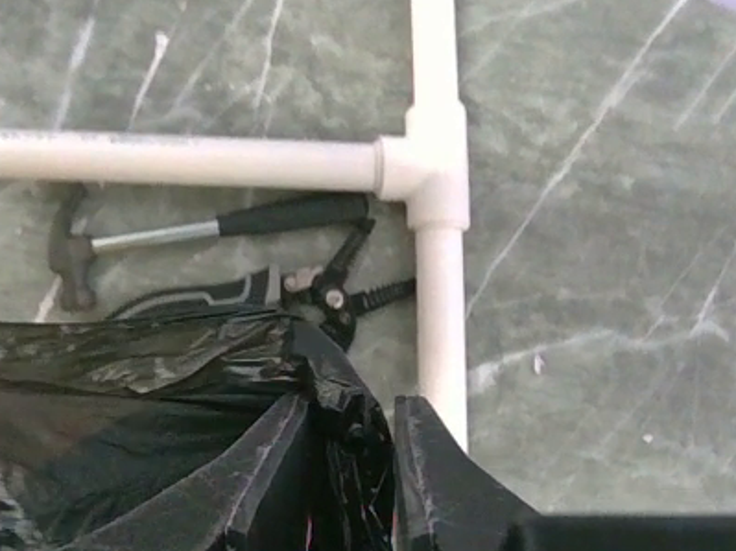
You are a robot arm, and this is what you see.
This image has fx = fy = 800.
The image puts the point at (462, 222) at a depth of 42.8 cm.
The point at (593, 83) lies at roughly 48.0 cm from the camera.
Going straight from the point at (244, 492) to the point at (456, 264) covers 33.9 cm.
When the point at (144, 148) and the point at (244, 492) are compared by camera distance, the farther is the point at (144, 148).
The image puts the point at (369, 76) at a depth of 46.2 cm.
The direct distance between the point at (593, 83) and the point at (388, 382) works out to 21.7 cm.
